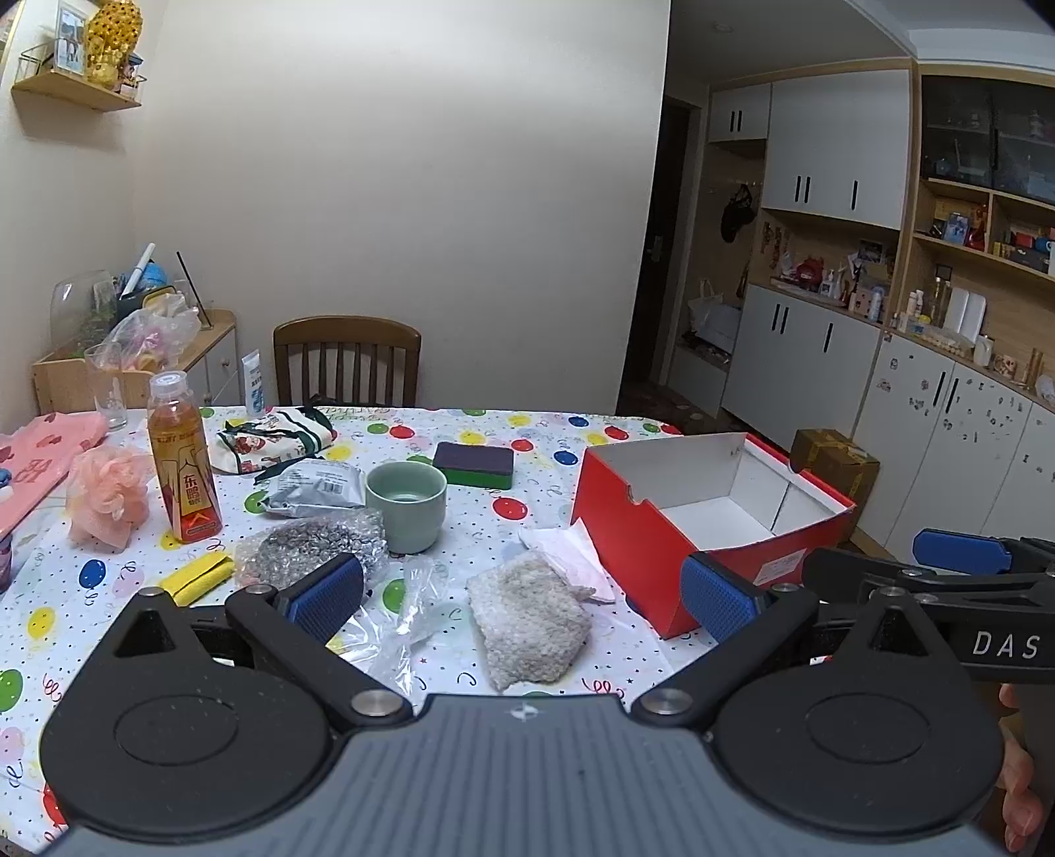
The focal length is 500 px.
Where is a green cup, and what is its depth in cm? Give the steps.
Location: (405, 504)
Edge pixels: (369, 507), (446, 507)
Size in pixels = 446 - 369 = 77 px
Physical size ≈ 7.6 cm
Depth = focal length * physical size / size in pixels = 500 * 7.6 / 77 = 49.4 cm
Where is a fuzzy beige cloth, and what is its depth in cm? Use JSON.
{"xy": [527, 620], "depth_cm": 38.7}
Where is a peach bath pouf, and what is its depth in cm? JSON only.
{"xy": [105, 494], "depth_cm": 37.6}
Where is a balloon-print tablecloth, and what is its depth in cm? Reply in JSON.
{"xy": [461, 422], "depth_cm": 80.8}
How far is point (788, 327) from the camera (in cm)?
221.6
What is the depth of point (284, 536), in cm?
42.2
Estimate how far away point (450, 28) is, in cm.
102.8
